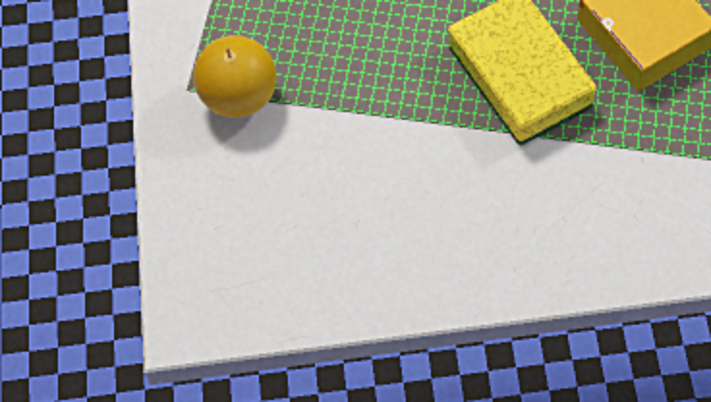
Prompt: How far into the scene is the box at pixel [646, 22], counting from the camera in meters?
Response: 1.119 m.

Prompt: Distance of pixel [211, 57] from the lens in meters?
Response: 1.103 m.

Prompt: Q: distance between the box at pixel [646, 22] and the sponge at pixel [520, 66] in meters?
Response: 0.102 m.

Prompt: Of pixel [124, 364] and the sponge at pixel [520, 66], which lies nearer to the camera?
Response: The sponge at pixel [520, 66].

Prompt: Tell me the distance from the viewpoint to pixel [427, 288]. Answer in meters.
Response: 1.070 m.

Prompt: Depth estimate for pixel [522, 136], please. Answer in meters.
Response: 1.101 m.

